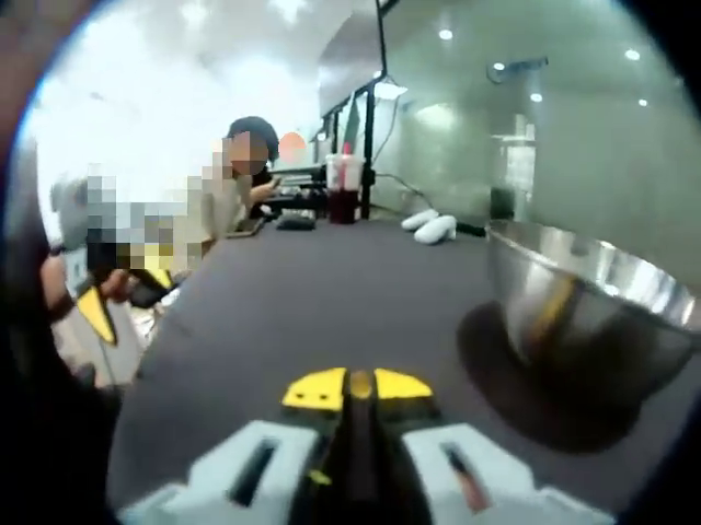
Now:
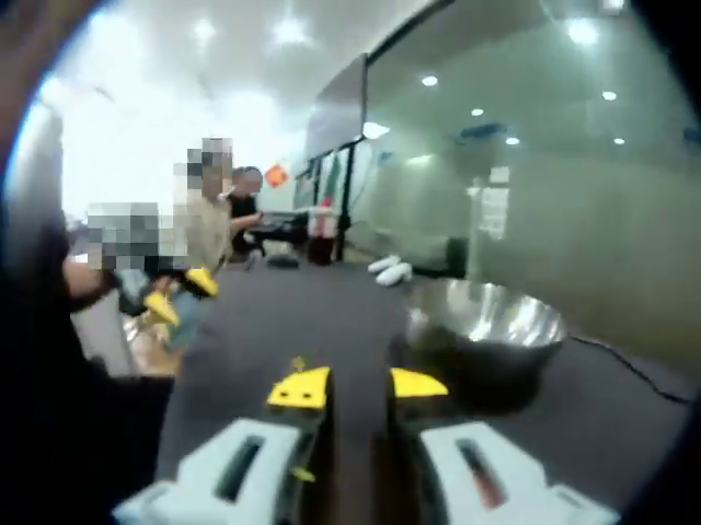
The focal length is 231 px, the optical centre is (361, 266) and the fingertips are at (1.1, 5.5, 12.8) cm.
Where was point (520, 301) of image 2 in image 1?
[633, 261]
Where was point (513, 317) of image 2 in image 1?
[628, 282]
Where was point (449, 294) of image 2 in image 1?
[552, 245]
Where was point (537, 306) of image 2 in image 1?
[654, 272]
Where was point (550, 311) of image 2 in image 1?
[674, 281]
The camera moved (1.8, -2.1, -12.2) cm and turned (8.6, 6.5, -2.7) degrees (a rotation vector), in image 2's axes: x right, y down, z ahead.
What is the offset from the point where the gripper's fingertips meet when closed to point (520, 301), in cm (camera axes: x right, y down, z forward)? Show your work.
Same point in image 1: (633, 261)
Lens distortion: too large to triangulate
Depth by eye: about 25.9 cm
Right of the camera: about 21.8 cm
Down from the camera: about 4.8 cm
From the fingertips = (right, down, depth) - fingertips = (21.8, 4.8, 25.9) - (1.1, 5.5, 12.8) = (20.7, -0.7, 13.1) cm
Is that point where the fingertips would close? no
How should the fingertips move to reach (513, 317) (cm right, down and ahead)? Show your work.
Same point in image 1: (628, 282)
Lens distortion: too large to triangulate
Depth by eye: about 25.5 cm
Right of the camera: about 20.3 cm
Down from the camera: about 6.9 cm
From the fingertips = (right, down, depth) - fingertips = (20.3, 6.9, 25.5) - (1.1, 5.5, 12.8) = (19.2, 1.4, 12.7) cm
Is that point where the fingertips would close? no
